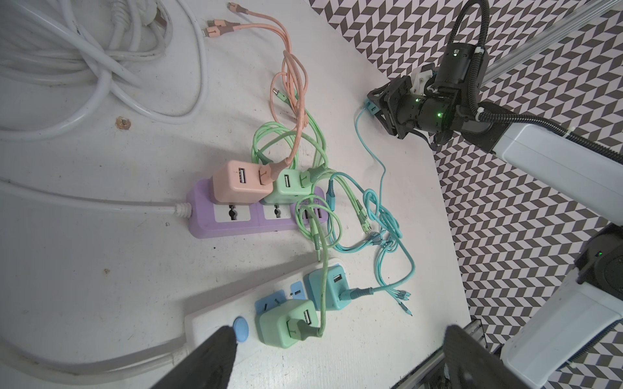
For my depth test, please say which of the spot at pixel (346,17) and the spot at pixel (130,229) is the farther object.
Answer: the spot at pixel (346,17)
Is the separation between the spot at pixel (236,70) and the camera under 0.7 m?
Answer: yes
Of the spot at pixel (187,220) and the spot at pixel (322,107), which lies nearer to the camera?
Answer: the spot at pixel (187,220)
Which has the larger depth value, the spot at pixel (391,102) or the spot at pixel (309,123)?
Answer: the spot at pixel (391,102)
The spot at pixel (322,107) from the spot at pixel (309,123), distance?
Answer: about 0.062 m
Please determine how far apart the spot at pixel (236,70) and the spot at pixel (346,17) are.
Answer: about 0.369 m
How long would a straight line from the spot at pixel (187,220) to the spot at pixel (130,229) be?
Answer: about 0.041 m
